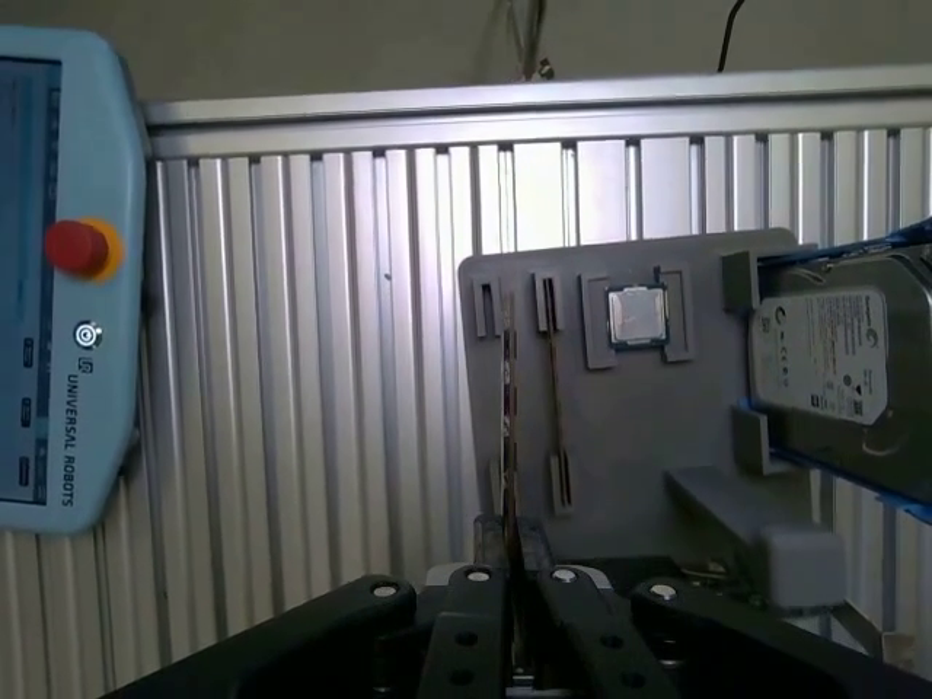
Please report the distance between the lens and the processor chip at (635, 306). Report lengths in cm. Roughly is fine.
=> 34
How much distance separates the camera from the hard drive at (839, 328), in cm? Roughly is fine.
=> 26
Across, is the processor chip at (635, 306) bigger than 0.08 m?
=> No
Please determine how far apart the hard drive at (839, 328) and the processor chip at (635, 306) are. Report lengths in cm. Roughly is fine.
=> 11
